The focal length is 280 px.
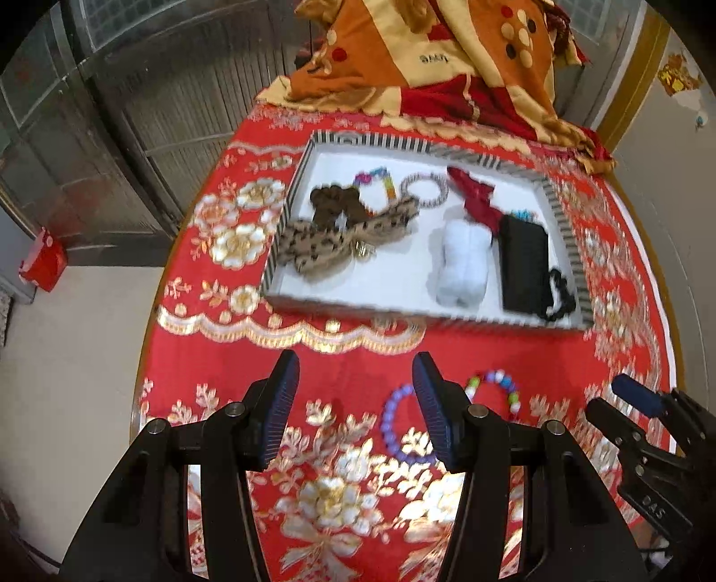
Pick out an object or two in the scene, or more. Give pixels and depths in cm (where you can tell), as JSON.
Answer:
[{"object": "multicolour bead bracelet", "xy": [503, 382]}, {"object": "black clip", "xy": [523, 269], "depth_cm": 23.4}, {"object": "red bag", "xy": [42, 260]}, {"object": "purple bead bracelet", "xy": [394, 425]}, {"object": "striped-rim white tray", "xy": [286, 211], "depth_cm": 25.5}]

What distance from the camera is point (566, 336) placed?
23.7 cm

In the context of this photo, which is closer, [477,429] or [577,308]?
[477,429]

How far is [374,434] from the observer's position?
0.202 m

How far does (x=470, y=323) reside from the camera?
214 millimetres

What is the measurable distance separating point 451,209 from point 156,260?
4.830 feet

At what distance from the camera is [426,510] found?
0.172m

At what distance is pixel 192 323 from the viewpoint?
0.233 metres

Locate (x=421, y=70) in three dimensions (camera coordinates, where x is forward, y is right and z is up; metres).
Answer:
(0.378, 0.124, 0.414)

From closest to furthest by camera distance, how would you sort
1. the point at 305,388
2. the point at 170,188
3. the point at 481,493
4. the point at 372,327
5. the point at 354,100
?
the point at 481,493 → the point at 305,388 → the point at 372,327 → the point at 354,100 → the point at 170,188

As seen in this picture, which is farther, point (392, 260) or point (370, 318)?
point (392, 260)

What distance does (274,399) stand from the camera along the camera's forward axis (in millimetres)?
87

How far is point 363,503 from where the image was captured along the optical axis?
17.6 cm

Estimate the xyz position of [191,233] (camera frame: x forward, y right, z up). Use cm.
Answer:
(26.5, -18.2, 6.7)

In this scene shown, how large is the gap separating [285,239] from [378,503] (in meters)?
0.229

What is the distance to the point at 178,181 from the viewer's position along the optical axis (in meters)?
0.894

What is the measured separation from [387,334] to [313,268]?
0.285 ft

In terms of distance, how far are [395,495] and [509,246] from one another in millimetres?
255
